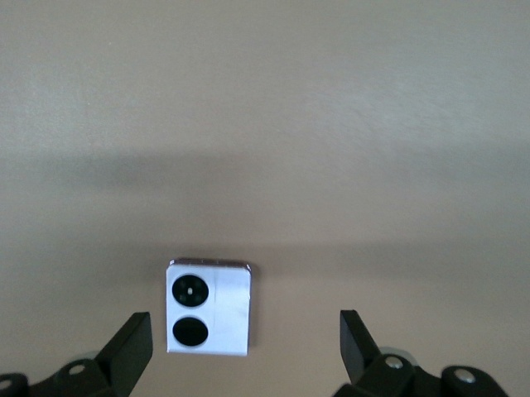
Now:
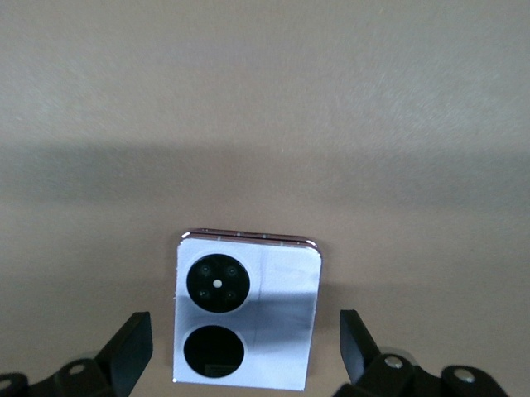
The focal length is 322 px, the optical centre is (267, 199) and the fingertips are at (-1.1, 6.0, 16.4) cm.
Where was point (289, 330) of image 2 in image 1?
[234, 318]
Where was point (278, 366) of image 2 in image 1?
[230, 341]
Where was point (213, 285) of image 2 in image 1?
[187, 292]
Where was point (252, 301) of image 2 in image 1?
[210, 301]
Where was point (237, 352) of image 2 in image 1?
[204, 332]
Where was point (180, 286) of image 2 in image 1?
[168, 293]
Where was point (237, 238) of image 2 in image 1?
[201, 265]
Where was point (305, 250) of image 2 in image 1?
[240, 271]
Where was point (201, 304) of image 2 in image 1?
[181, 303]
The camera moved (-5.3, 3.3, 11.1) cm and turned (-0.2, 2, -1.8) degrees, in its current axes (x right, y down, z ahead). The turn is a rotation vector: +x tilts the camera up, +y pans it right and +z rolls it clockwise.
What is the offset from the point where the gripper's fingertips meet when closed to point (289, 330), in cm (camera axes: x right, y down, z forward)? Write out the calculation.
Match in image 1: (234, 318)
Lens distortion: small
Corrected for the turn = (234, 318) rotated by (0.2, -2, 1.8) degrees = (219, 316)
Shift in x = 219 − 289 = -70 px
Pixels from centre = 219 − 267 = -48 px
Depth = (focal length × move right − pixels from centre × move ahead) ÷ shift = (322 × (-5.3) − (-48) × 11.1) ÷ (-70) = (-1706.6 − (-532.8)) ÷ (-70) = -1173.8 ÷ (-70) = 16.8 cm
Right of the camera = (x − centre x) × depth ÷ focal length = (289 − 267) × 16.8 ÷ 322 = 1.1 cm
Down from the camera = (y − centre y) × depth ÷ focal length = (330 − 199) × 16.8 ÷ 322 = 6.8 cm
Offset = (right, down, depth) − fingertips = (1.1, 6.8, 16.8) − (-1.1, 6.0, 16.4) = (2.2, 0.8, 0.4) cm
If I closed now, would that point be between the fingertips? maybe
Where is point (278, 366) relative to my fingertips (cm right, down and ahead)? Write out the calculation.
Match in image 1: (230, 341)
Lens distortion: small
Corrected for the turn = (230, 341) rotated by (0.2, -2, 1.8) degrees = (214, 339)
Shift in x = 214 − 278 = -64 px
Pixels from centre = 214 − 267 = -53 px
Depth = (focal length × move right − pixels from centre × move ahead) ÷ shift = (322 × (-5.3) − (-53) × 11.1) ÷ (-64) = (-1706.6 − (-588.3)) ÷ (-64) = -1118.3 ÷ (-64) = 17.5 cm
Right of the camera = (x − centre x) × depth ÷ focal length = (278 − 267) × 17.5 ÷ 322 = 0.6 cm
Down from the camera = (y − centre y) × depth ÷ focal length = (366 − 199) × 17.5 ÷ 322 = 9.1 cm
Offset = (right, down, depth) − fingertips = (0.6, 9.1, 17.5) − (-1.1, 6.0, 16.4) = (1.7, 3.1, 1.1) cm
If I closed now, would that point be between the fingertips? no
